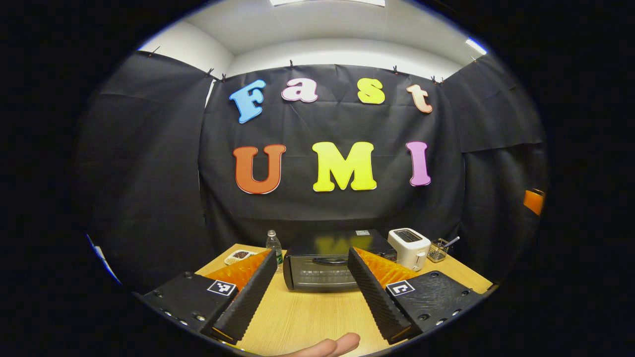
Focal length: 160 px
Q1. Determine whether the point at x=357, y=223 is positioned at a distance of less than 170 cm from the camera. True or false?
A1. True.

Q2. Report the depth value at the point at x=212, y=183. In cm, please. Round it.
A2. I'd say 80 cm.

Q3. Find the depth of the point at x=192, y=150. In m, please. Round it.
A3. Roughly 0.71 m from the viewpoint.

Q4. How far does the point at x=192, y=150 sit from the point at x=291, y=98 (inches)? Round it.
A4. approx 28 in

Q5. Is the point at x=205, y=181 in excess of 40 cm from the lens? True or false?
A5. True.

